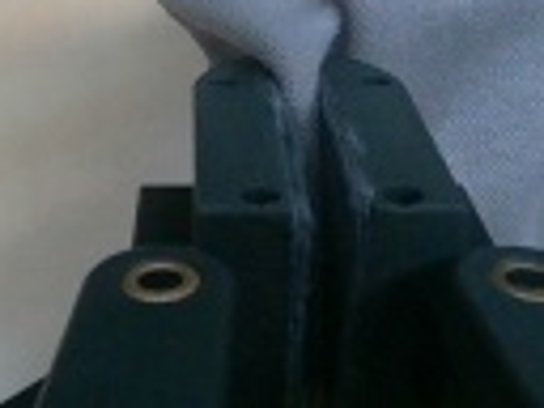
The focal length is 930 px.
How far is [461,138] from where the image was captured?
0.381ft

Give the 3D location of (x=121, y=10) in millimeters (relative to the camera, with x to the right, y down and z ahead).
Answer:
(-39, -50, 233)

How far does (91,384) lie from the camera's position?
0.062 meters

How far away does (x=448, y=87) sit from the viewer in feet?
0.378

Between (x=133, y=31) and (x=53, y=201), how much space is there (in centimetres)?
5.3

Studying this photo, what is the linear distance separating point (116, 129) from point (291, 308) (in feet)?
0.463

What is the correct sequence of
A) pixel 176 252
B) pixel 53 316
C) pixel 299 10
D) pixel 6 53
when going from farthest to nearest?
pixel 6 53 > pixel 53 316 > pixel 299 10 > pixel 176 252

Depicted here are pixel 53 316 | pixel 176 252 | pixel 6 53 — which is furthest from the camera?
pixel 6 53

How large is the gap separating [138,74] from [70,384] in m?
0.169

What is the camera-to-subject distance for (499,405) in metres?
0.066

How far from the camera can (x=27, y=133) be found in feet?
0.692

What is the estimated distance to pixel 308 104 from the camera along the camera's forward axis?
0.334ft

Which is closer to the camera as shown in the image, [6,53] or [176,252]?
[176,252]

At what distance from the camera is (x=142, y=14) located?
0.234 metres

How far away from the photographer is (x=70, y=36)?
22.7cm

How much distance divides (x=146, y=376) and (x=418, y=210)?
2.7 cm

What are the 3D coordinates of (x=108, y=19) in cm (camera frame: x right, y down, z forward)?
(-4.2, -4.8, 23.2)

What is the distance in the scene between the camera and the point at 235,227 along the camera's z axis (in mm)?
78

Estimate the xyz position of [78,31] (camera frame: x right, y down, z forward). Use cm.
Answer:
(-4.9, -4.4, 22.8)

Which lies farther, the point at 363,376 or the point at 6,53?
the point at 6,53

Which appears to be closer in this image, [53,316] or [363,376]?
[363,376]

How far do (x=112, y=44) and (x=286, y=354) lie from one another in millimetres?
160
